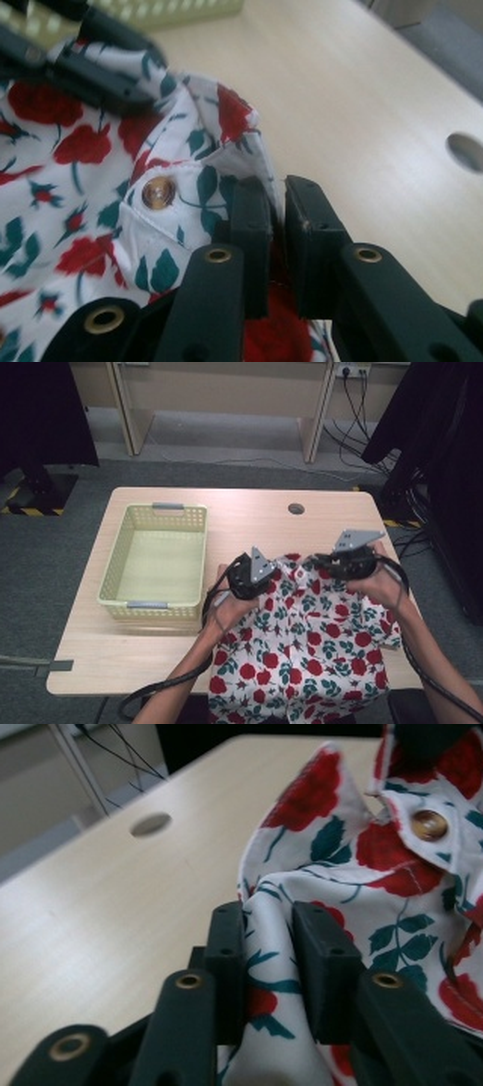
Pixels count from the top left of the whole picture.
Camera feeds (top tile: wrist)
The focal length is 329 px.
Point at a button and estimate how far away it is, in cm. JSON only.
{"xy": [159, 193], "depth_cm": 13.1}
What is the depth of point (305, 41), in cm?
36.0
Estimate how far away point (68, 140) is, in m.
0.19
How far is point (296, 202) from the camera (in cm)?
8.9
